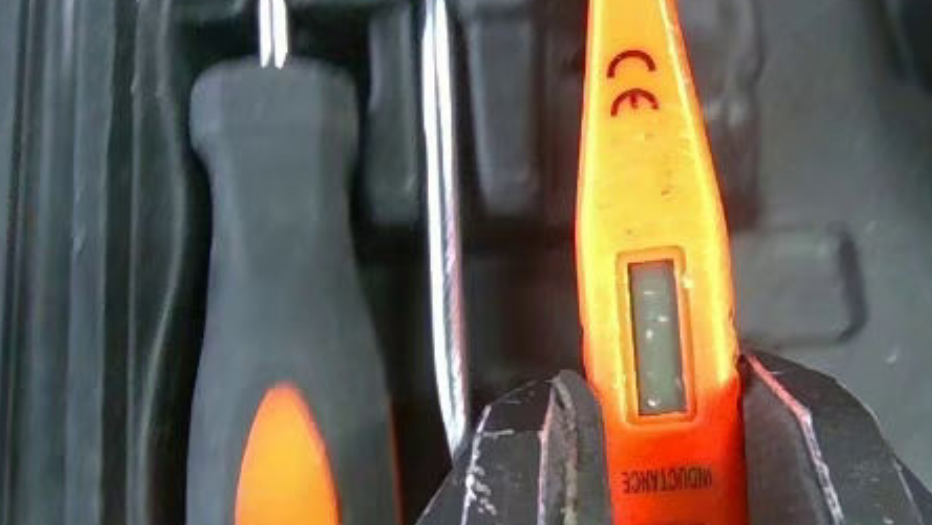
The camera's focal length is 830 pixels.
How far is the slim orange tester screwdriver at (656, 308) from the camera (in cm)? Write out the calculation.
True size ≈ 1.7 cm
Edge pixels: (582, 315), (731, 302)
Size in pixels = √((731 − 582)² + (315 − 302)²) = 150 px
Distance = focal length × true size / size in pixels = 830 × 1.7 / 150 = 9.4 cm
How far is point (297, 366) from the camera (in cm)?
9.4
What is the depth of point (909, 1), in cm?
12.9
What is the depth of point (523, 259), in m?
0.117
